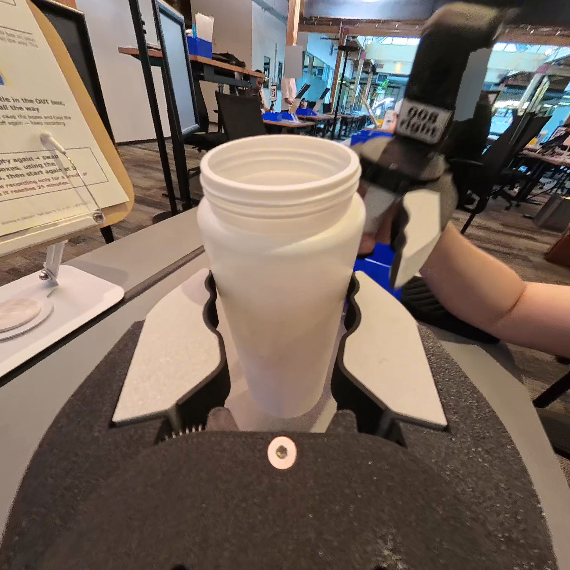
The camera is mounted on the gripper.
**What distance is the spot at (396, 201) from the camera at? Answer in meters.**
0.217

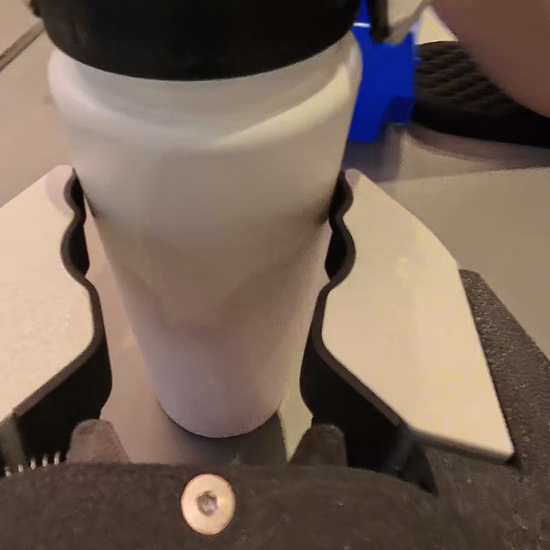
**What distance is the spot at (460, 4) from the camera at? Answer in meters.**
0.267

